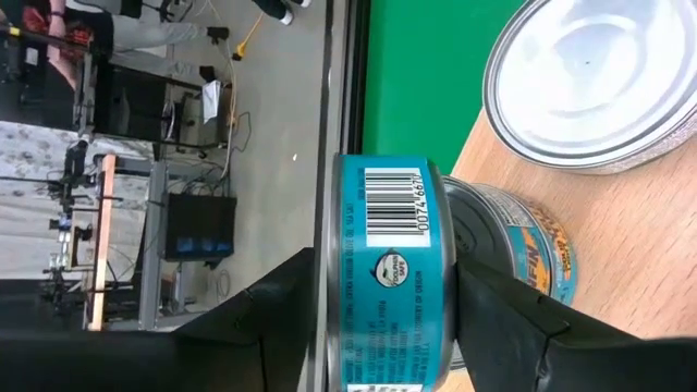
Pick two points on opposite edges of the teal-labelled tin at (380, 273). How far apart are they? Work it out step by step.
True size ≈ 3.2 cm
Opposite edges: (329, 273), (453, 273)
Size in the image = 453 - 329 = 124 px
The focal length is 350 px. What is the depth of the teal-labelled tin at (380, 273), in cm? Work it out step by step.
Distance = focal length · true size / size in the image = 350 · 3.2 / 124 = 9.0 cm
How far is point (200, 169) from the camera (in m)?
2.983
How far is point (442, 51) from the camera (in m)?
0.291
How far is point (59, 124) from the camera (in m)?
2.389
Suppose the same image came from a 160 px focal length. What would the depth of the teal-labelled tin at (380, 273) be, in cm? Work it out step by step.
Distance = focal length · true size / size in the image = 160 · 3.2 / 124 = 4.1 cm
